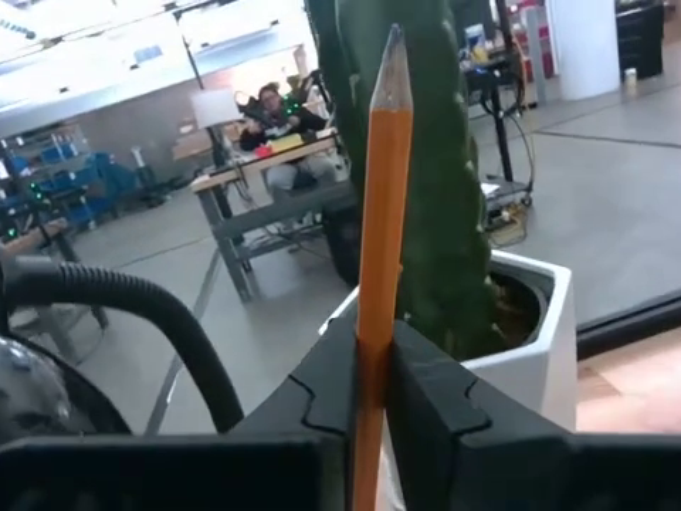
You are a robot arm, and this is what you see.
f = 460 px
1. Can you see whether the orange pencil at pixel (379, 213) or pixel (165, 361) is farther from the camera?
pixel (165, 361)
